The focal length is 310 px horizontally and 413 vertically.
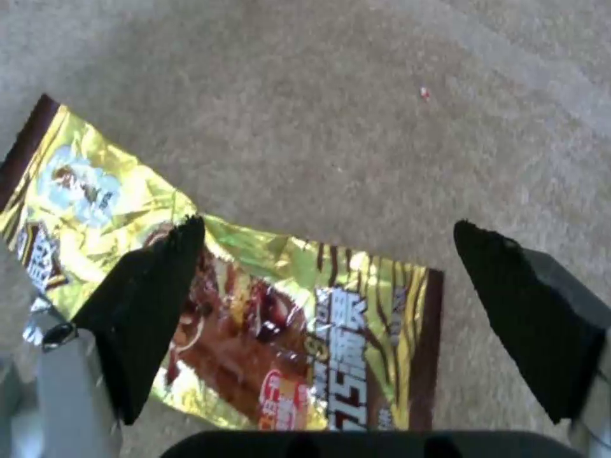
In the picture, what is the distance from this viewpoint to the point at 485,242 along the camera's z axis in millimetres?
104

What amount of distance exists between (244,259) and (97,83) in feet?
0.53

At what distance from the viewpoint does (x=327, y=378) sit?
140 millimetres

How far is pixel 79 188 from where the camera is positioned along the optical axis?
14.1cm

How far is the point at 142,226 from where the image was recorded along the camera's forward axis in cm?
14.9

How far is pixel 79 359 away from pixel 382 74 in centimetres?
25.1

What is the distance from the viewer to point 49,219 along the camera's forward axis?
0.447 feet

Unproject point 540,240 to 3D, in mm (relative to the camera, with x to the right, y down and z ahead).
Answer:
(150, 5, 199)

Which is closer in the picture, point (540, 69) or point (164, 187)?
point (164, 187)

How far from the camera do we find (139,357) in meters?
0.08

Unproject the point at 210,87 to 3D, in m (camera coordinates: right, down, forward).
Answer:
(-0.072, -0.080, 0.230)

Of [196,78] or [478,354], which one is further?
[196,78]

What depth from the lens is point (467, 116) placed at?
244mm

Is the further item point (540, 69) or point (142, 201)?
point (540, 69)

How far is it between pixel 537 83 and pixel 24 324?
383 millimetres

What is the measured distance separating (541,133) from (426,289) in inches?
7.19

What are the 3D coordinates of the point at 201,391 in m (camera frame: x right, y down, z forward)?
(-0.047, 0.054, 0.136)

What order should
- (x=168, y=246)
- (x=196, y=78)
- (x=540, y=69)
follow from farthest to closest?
(x=540, y=69) → (x=196, y=78) → (x=168, y=246)

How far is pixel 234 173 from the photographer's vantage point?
197mm

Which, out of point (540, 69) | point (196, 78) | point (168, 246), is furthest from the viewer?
point (540, 69)

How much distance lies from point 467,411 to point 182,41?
273 mm

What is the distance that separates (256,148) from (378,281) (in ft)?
0.36

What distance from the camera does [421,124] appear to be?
23.5cm
